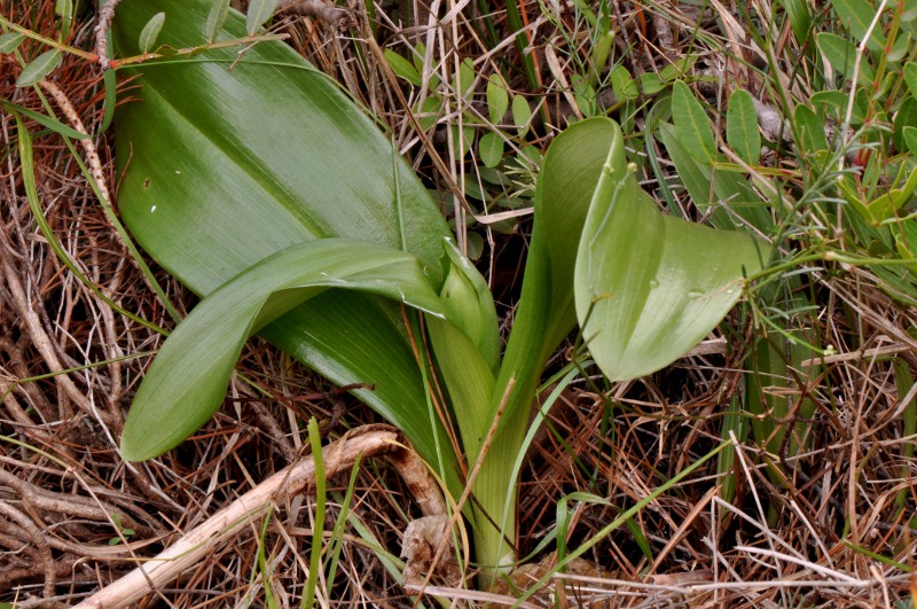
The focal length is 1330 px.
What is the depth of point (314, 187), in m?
0.487
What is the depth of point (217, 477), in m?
0.504
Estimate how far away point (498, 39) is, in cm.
55.8
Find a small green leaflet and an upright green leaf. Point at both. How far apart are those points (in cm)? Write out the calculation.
Small green leaflet: pixel (743, 126), depth ~ 43.7 cm
Upright green leaf: pixel (650, 275), depth ~ 39.8 cm
Gap in the image plane ~ 6.2 cm
Depth gap = 43.7 - 39.8 = 3.9 cm
Total distance = sqrt(gap in the image plane**2 + depth gap**2) = sqrt(6.2**2 + 3.9**2) = 7.3 cm
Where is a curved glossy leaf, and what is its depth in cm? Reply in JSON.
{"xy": [248, 312], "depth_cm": 42.9}
